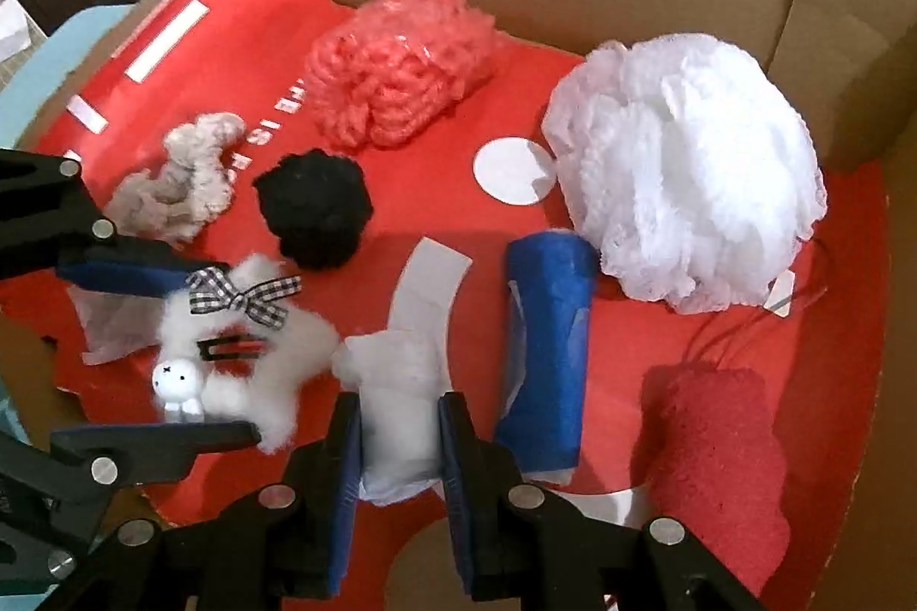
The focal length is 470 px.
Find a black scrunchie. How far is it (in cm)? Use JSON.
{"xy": [315, 201], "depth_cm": 14.6}
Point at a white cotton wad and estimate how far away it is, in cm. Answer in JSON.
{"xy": [691, 180], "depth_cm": 9.7}
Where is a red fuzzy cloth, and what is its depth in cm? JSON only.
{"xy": [415, 51], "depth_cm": 14.1}
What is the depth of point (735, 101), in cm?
8.9
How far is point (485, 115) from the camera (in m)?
0.183
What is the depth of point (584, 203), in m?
0.129
